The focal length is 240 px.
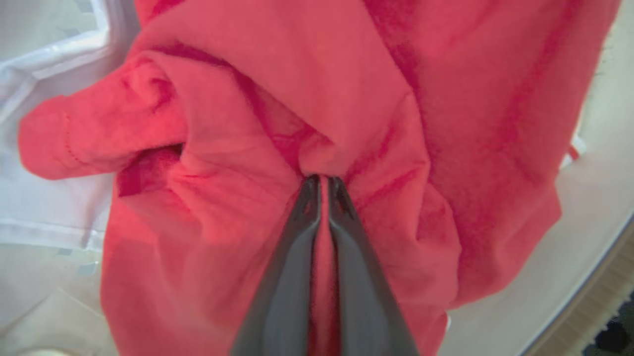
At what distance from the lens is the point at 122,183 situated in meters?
0.098

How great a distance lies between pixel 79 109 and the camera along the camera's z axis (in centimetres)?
8.2

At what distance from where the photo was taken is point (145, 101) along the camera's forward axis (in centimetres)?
8.4

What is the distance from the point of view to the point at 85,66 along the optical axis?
9.8 centimetres

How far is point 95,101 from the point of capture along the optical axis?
8.3cm

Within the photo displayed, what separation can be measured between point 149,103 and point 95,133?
0.074ft

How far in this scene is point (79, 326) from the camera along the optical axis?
3.91 inches

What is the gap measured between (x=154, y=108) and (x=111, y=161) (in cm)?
2.9

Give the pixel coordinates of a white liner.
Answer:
(45,213)

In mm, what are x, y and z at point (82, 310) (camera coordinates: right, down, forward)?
(-104, 62, 101)

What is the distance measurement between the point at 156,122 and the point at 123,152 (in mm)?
17

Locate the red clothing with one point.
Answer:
[376, 99]

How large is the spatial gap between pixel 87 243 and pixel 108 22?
0.098 m

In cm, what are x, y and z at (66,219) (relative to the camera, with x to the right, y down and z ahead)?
(-11.1, 2.2, 10.2)

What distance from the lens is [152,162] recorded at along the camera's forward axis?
98 mm

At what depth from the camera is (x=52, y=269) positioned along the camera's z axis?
0.323ft
